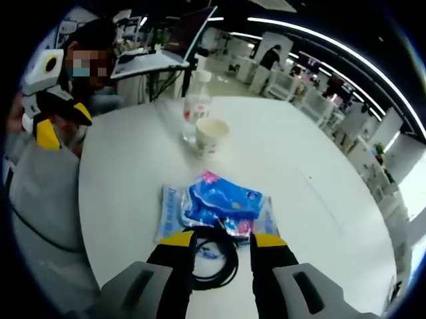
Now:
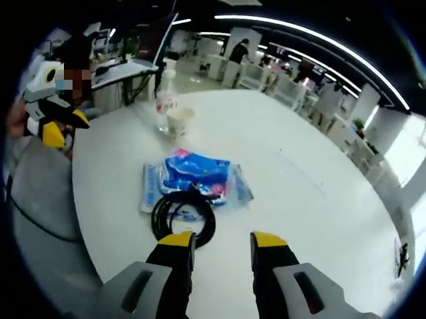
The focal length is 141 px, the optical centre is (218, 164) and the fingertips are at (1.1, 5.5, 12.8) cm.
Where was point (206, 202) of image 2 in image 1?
[231, 242]
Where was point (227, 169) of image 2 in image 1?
[259, 208]
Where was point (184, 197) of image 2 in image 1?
[206, 233]
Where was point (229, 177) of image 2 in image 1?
[260, 215]
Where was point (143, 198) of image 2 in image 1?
[159, 228]
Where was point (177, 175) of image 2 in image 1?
[202, 206]
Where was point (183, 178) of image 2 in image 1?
[208, 210]
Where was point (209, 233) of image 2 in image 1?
[228, 274]
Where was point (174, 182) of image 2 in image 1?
[197, 214]
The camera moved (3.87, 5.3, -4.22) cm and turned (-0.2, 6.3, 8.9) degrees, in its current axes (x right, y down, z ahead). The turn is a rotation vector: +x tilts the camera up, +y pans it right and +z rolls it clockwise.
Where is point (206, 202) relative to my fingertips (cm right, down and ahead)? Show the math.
Match in image 1: (231, 242)
Lens distortion: too large to triangulate
Depth by eye ≈ 24.3 cm
Right of the camera = (x - centre x) * depth / focal length = (206 - 218) * 24.3 / 141 = -2.1 cm
Down from the camera = (y - centre y) * depth / focal length = (202 - 164) * 24.3 / 141 = 6.5 cm
From the fingertips = (right, down, depth) - fingertips = (-2.1, 6.5, 24.3) - (1.1, 5.5, 12.8) = (-3.2, 1.0, 11.5) cm
Between the fingers? no
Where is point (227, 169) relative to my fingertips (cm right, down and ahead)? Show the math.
Match in image 1: (259, 208)
Lens distortion: small
With the camera's turn undone = (259, 208) rotated by (0.2, -6.3, -8.9) degrees = (249, 201)
Parallax in y = 201 - 169 = 32 px
Pixels from centre = 201 - 164 = 37 px
Depth = (focal length * move down - pixels from centre * move ahead) / parallax = (141 * 5.3 - 37 * (-4.22)) / 32 = (747.3 - (-156.14)) / 32 = 903.44 / 32 = 28.2 cm
Right of the camera = (x - centre x) * depth / focal length = (227 - 218) * 28.2 / 141 = 1.8 cm
Down from the camera = (y - centre y) * depth / focal length = (169 - 164) * 28.2 / 141 = 1.0 cm
From the fingertips = (right, down, depth) - fingertips = (1.8, 1.0, 28.2) - (1.1, 5.5, 12.8) = (0.7, -4.5, 15.4) cm
Between the fingers? no
